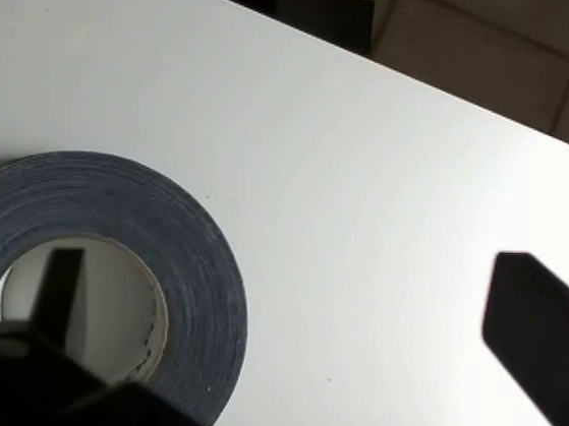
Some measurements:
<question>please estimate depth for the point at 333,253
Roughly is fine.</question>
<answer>~395 millimetres</answer>
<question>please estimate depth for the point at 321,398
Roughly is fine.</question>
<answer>~395 millimetres</answer>
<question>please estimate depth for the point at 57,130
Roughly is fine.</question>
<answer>~365 millimetres</answer>
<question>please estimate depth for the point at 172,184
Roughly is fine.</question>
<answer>~342 millimetres</answer>
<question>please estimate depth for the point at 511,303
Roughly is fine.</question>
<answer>~161 millimetres</answer>
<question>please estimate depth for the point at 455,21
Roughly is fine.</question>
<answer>~1242 millimetres</answer>
